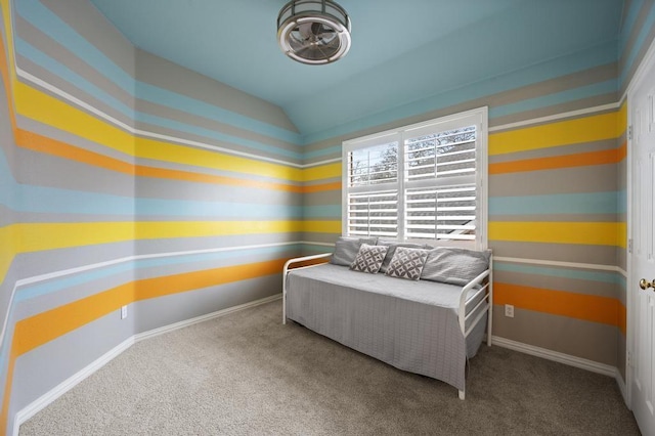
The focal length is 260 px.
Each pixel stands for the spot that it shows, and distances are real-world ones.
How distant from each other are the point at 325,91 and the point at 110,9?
2094mm

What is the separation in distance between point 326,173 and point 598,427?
133 inches

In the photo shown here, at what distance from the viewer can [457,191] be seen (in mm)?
2629

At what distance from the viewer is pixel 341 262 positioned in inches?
129

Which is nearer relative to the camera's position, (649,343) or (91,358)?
(649,343)

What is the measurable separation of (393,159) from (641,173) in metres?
2.03

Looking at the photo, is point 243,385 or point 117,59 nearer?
point 243,385

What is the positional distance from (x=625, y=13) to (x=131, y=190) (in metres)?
4.06

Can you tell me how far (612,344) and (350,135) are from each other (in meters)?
3.23

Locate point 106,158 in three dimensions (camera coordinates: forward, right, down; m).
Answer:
(2.12, -1.82, -0.50)

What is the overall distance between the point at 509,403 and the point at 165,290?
3051 mm

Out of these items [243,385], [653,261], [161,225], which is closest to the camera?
[653,261]

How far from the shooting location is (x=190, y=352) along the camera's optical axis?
2271mm

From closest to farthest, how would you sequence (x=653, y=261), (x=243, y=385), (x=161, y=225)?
(x=653, y=261) < (x=243, y=385) < (x=161, y=225)

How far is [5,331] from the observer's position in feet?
3.72

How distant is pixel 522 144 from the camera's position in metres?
2.29

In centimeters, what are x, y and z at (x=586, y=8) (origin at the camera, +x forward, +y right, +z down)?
(180, 182, -147)

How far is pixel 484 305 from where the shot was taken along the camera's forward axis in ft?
7.63

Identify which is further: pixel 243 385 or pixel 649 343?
pixel 243 385

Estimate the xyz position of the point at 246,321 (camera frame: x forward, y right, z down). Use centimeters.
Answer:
(293, -93, 119)

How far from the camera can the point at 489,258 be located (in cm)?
240

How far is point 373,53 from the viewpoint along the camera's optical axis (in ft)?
8.23

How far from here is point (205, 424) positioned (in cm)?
147
